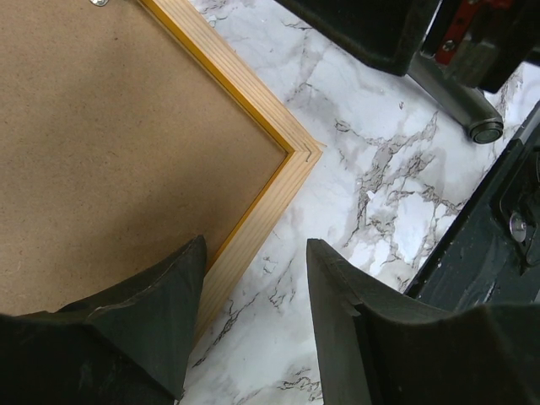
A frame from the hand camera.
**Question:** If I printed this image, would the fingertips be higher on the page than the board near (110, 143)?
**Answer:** No

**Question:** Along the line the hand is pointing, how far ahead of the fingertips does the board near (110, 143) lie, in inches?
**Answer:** 1.1 inches

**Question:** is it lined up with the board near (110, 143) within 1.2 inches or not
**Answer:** No

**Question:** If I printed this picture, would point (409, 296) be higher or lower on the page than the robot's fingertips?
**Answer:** Lower

